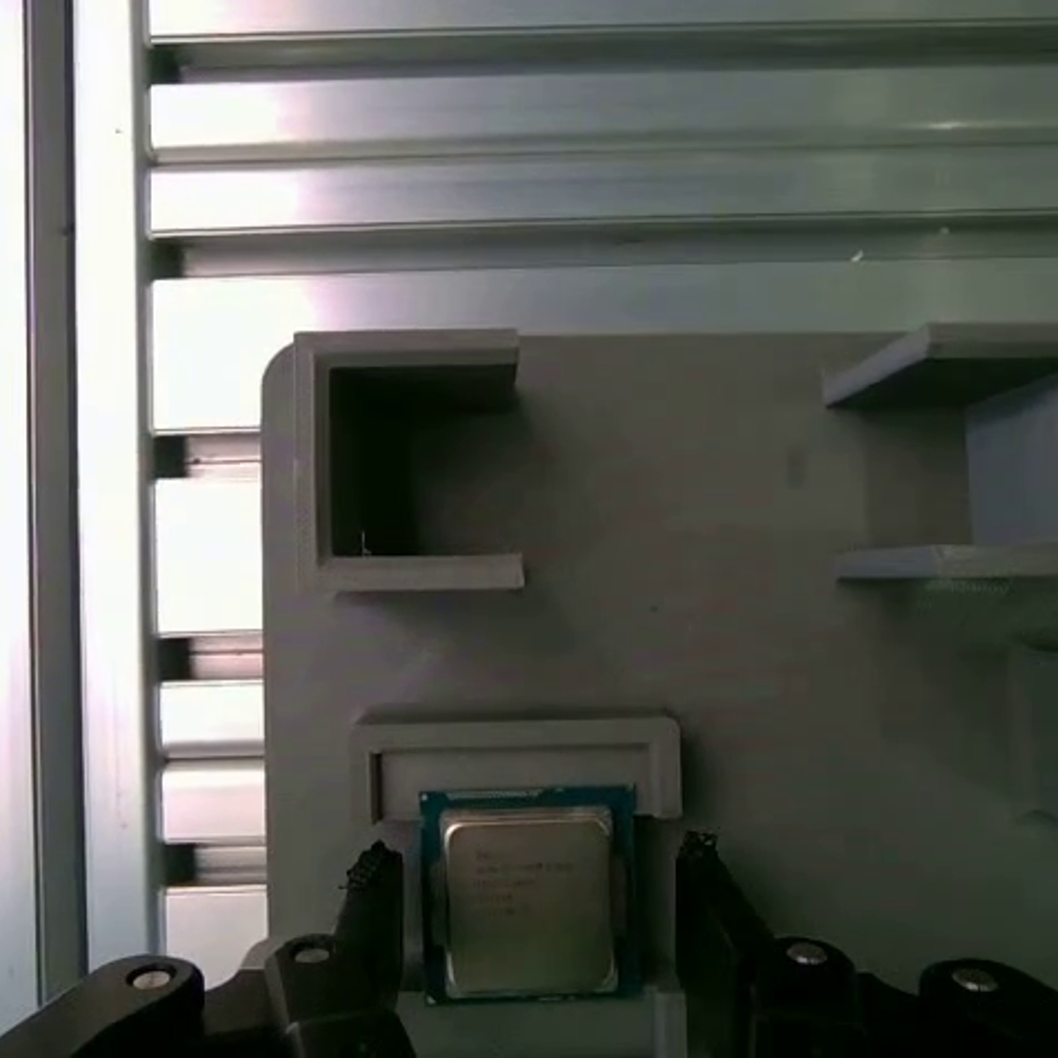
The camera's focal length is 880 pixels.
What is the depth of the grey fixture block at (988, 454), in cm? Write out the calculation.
Actual size ≈ 3.8 cm
Edge pixels: (985, 326), (992, 577)
Apparent size = √((992 − 985)² + (577 − 326)²) = 251 px
Distance = focal length × actual size ÷ apparent size = 880 × 3.8 ÷ 251 = 13.3 cm
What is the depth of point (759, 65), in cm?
18.0
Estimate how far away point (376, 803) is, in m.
0.154
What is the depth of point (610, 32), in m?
0.178
